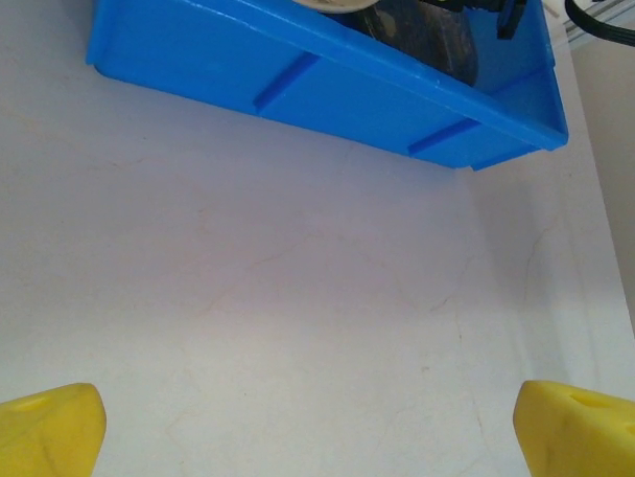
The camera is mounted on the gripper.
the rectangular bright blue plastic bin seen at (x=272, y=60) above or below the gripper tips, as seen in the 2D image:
above
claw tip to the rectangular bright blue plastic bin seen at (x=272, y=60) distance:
17.5 centimetres
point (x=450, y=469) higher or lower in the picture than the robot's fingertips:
lower
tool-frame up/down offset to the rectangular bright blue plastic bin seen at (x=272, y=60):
6.9 centimetres up
